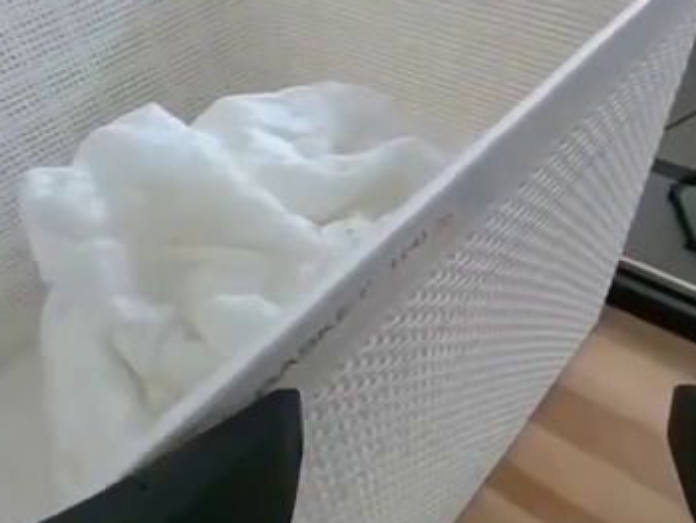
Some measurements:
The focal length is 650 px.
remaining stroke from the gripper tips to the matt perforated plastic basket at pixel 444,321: 0.052 m
